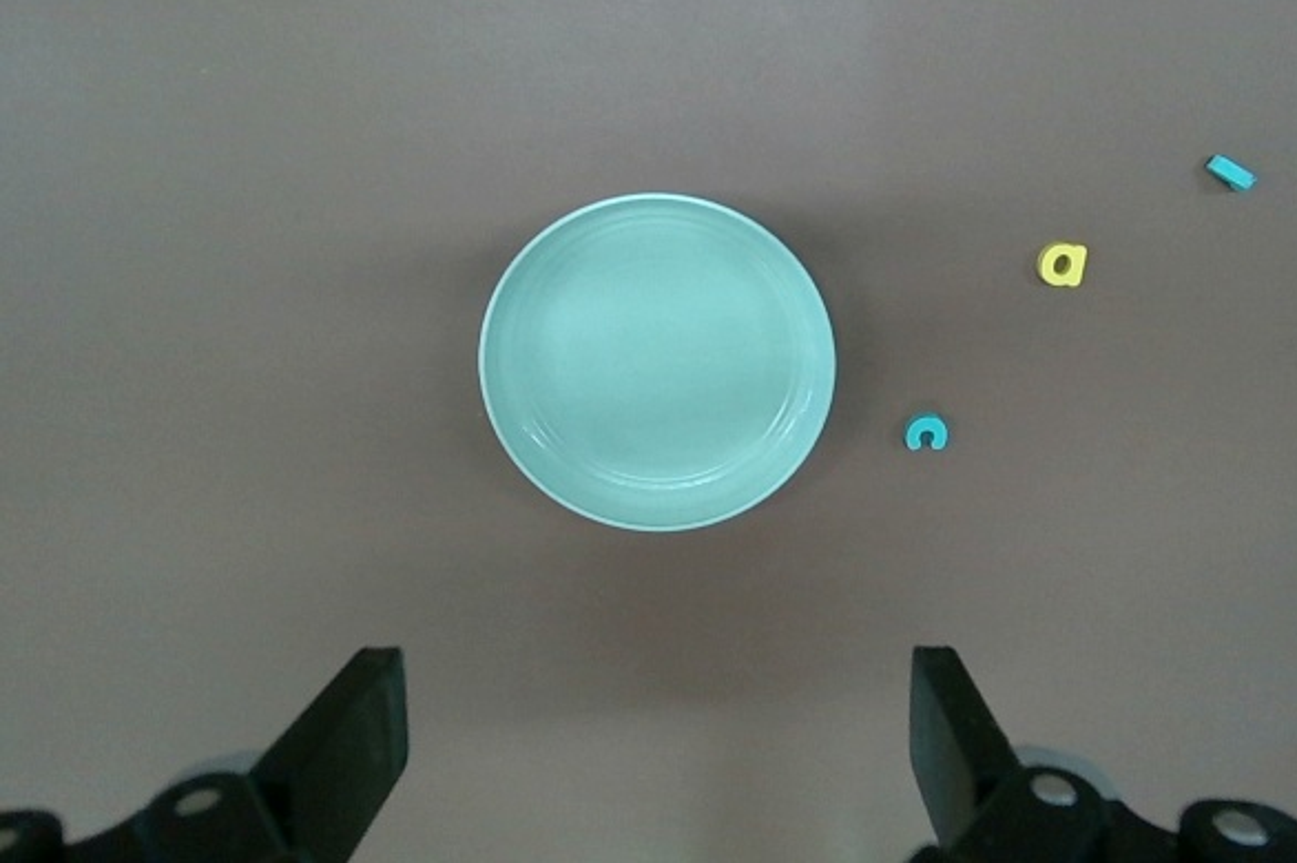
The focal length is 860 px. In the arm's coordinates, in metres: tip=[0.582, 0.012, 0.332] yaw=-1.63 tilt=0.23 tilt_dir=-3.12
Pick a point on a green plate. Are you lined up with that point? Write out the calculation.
Green plate: at (656, 359)
Going straight down, the gripper lands at: (684, 269)
Error right in the picture ≈ -0.018 m
Error up in the picture ≈ -0.052 m
Picture right, in the arm's axes = (cos(yaw), sin(yaw)) = (cos(-1.63), sin(-1.63)) = (-0.059, -0.998)
Picture up, in the arm's axes = (-sin(yaw), cos(yaw)) = (0.998, -0.059)
Move = error right * picture right + error up * picture up = -0.018 * (-0.059, -0.998) + (-0.052) * (0.998, -0.059) = (-0.051, 0.021) m
Goal = tip + move = (0.582, 0.012) + (-0.051, 0.021) = (0.531, 0.033) m
Distance to move = sqrt((-0.051)^2 + 0.021^2) = 0.055 m
Lined up (within 0.02 m)? 0.055 >= 0.02, so no
